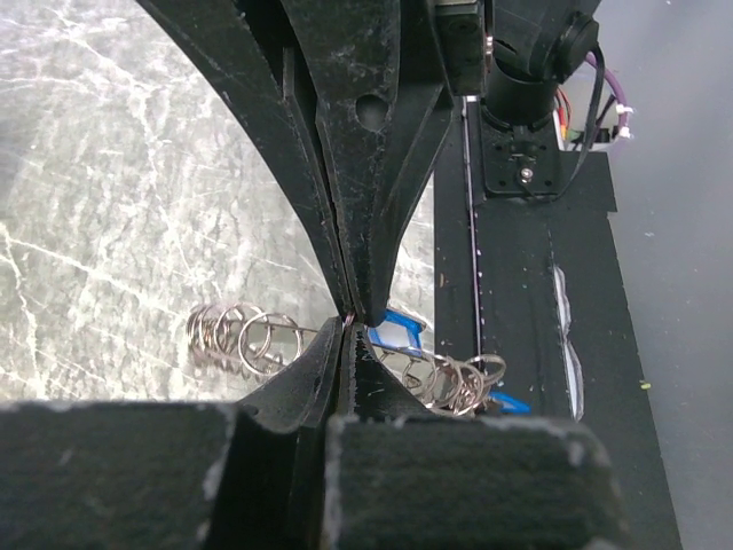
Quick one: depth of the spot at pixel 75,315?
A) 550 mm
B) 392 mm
B) 392 mm
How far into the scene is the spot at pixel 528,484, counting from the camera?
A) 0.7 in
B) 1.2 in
B) 1.2 in
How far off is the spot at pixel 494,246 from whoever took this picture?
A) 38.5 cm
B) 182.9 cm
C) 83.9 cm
A) 38.5 cm
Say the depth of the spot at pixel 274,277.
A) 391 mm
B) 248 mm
A) 391 mm
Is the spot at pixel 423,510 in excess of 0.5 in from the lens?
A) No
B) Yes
B) Yes
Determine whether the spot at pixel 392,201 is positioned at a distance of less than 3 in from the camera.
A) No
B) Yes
A) No
